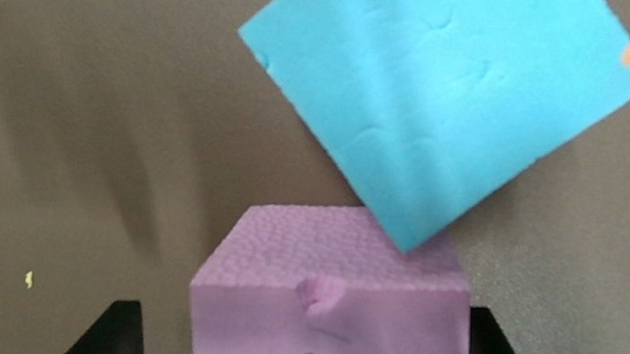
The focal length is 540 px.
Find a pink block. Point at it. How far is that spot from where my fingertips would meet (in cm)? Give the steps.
Where the fingertips would meet: at (302, 334), depth ≈ 16.4 cm
Pink block: at (329, 336), depth ≈ 11.8 cm
Ahead = object depth - fingertip depth = 11.8 - 16.4 = -4.6 cm
Right of the fingertips ≈ 0.9 cm
Down from the fingertips ≈ -1.7 cm
Straight-line distance = √(ahead² + right² + down²) = √((-4.6)² + 0.9² + (-1.7)²) = 5.0 cm
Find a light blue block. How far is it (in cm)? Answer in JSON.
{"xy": [451, 46], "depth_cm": 10.7}
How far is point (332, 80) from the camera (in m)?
0.109
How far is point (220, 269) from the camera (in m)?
0.126
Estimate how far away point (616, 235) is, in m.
0.168
